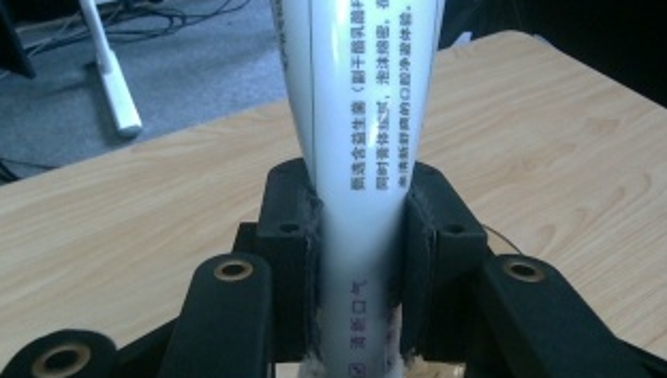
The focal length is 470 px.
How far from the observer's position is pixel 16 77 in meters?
1.537

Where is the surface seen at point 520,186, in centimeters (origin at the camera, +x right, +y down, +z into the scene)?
(15.5, -0.2, 39.5)

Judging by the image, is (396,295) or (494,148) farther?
(494,148)

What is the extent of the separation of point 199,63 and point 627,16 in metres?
1.292

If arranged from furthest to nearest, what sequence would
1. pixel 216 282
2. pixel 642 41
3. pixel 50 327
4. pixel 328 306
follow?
pixel 642 41, pixel 50 327, pixel 328 306, pixel 216 282

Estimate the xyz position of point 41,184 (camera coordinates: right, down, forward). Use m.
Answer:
(-0.244, -0.003, 0.373)

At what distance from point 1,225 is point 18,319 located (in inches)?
3.66

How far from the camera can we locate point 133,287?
1.016 ft

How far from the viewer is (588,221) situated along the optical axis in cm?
37.2

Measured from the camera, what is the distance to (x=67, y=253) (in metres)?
0.327

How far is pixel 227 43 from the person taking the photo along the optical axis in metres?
1.736

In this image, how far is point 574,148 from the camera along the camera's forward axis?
43.4 cm

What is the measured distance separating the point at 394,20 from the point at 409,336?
0.058 meters

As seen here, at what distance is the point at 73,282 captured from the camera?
0.309 m

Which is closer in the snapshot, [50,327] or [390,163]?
[390,163]

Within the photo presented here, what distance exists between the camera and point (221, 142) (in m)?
0.420

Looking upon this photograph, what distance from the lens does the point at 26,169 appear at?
4.059 ft

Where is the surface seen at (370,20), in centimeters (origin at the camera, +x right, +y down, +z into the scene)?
(0.6, -2.9, 8.0)

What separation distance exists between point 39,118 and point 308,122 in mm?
1606

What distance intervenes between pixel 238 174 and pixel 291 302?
322mm

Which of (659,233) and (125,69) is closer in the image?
(659,233)

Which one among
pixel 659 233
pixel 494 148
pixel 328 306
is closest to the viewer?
pixel 328 306

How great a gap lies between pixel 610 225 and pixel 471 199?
105 millimetres
